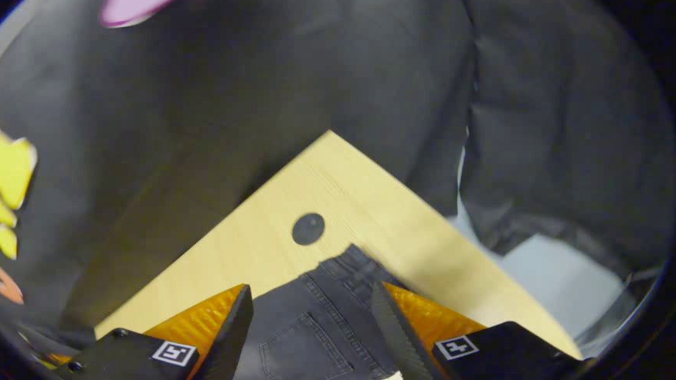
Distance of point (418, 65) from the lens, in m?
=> Roughly 0.417 metres
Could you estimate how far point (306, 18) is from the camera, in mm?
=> Roughly 292 millimetres
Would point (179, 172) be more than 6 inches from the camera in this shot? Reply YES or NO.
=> YES
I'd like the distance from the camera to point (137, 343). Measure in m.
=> Roughly 0.052 metres
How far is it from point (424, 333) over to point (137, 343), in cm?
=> Roughly 11.5 centimetres
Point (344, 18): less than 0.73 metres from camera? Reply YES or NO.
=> YES
